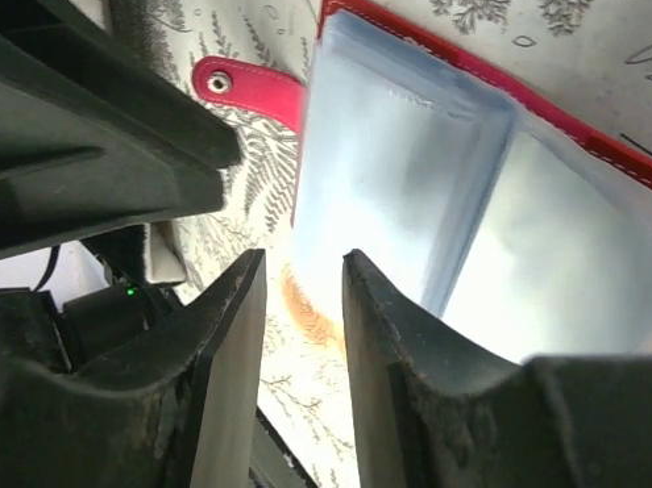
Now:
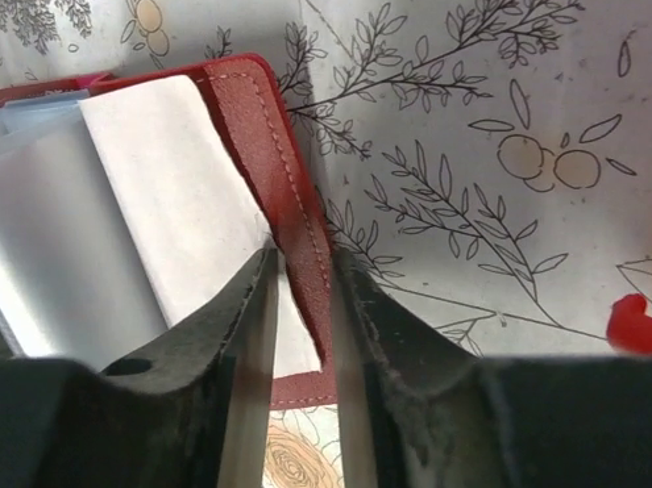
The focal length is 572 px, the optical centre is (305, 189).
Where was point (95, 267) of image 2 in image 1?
hidden
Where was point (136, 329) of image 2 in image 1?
hidden
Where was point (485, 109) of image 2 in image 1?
out of view
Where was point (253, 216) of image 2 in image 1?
out of view
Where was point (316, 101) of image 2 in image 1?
out of view
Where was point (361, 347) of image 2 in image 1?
on the gripper
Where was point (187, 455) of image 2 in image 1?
on the gripper
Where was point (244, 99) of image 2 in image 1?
out of view
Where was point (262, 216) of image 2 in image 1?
out of view
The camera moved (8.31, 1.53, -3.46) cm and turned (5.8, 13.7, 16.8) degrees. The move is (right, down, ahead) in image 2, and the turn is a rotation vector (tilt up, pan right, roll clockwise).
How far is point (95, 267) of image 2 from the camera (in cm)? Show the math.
Match in image 1: hidden, so can't triangulate
Depth by eye: about 15.0 cm
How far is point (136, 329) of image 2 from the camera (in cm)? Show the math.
Match in image 1: hidden, so can't triangulate
Depth by eye: about 16.1 cm
